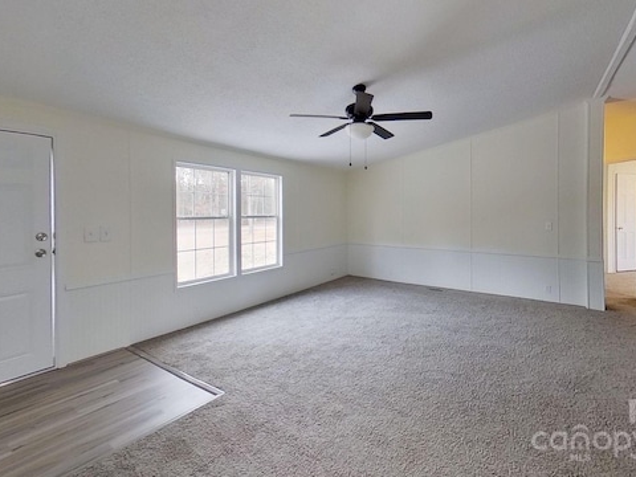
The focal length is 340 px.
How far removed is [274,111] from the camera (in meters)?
3.68

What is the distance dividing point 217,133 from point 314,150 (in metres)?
1.66

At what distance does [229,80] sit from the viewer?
2.92 m

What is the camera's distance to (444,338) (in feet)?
11.9

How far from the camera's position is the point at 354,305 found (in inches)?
199

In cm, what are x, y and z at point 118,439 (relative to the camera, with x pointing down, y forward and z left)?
(123, 218, 121)

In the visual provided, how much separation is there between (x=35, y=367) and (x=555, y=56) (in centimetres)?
546

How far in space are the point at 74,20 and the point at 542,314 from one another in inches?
212

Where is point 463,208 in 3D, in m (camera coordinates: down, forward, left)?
(-0.52, 5.77, -2.55)

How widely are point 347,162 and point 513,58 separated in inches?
141

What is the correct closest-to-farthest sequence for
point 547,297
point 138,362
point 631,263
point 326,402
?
point 326,402 < point 138,362 < point 547,297 < point 631,263

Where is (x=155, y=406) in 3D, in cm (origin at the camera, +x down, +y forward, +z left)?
(120, 255, 115)

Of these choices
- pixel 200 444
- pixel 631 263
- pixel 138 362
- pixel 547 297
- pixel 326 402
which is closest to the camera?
pixel 200 444

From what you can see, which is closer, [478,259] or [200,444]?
[200,444]

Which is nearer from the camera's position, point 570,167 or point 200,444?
point 200,444

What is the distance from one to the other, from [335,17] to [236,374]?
2825 mm

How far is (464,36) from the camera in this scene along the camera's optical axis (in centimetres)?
264

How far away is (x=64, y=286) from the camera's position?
10.6 ft

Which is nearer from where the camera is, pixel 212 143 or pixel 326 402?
pixel 326 402

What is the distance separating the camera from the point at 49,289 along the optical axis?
10.4 feet

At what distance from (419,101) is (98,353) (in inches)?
167

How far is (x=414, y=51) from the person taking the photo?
2766 mm

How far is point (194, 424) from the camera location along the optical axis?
2266 millimetres
